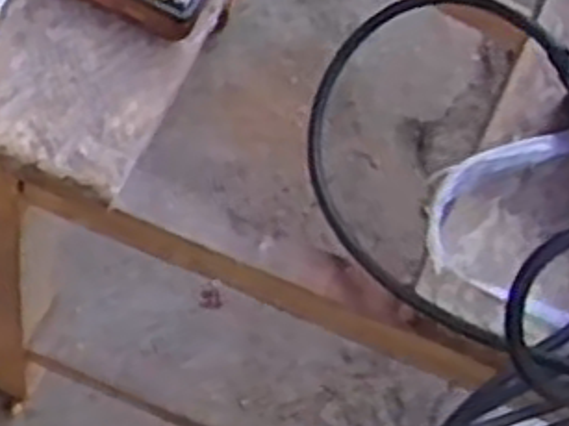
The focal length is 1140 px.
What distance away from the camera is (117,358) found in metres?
0.798

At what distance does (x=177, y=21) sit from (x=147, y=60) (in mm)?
21

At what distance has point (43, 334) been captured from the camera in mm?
660

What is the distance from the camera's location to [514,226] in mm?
422

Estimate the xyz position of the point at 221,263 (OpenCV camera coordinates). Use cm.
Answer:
(-2.4, 1.9, 42.6)

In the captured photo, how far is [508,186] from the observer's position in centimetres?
42.6

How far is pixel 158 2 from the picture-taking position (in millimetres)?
403

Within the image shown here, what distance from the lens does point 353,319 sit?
429 millimetres

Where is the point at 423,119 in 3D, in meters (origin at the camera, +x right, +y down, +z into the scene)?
(0.105, -0.072, 0.912)

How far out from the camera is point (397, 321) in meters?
0.418

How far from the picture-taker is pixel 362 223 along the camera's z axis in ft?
2.933

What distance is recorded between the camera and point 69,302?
0.822 meters

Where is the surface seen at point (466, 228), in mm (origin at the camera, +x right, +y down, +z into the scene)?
(63, 6, 421)

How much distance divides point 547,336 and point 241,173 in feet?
1.581

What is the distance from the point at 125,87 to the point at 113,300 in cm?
42.6
